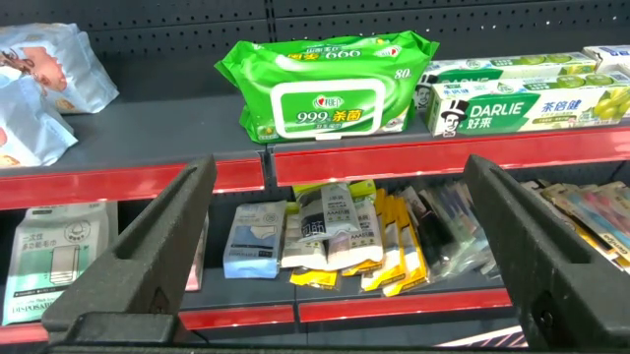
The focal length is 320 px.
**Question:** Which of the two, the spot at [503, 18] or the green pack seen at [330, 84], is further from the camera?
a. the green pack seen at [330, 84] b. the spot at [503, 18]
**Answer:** b.

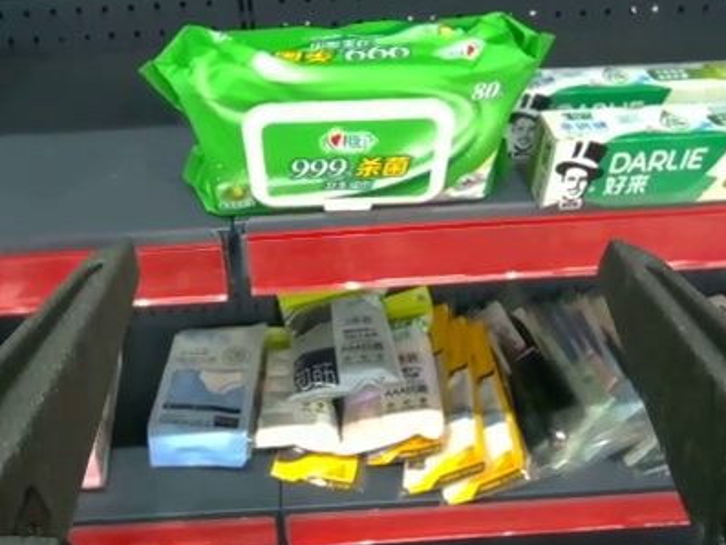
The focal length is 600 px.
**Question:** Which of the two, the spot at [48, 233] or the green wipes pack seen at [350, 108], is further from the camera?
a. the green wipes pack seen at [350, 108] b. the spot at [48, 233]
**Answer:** b.

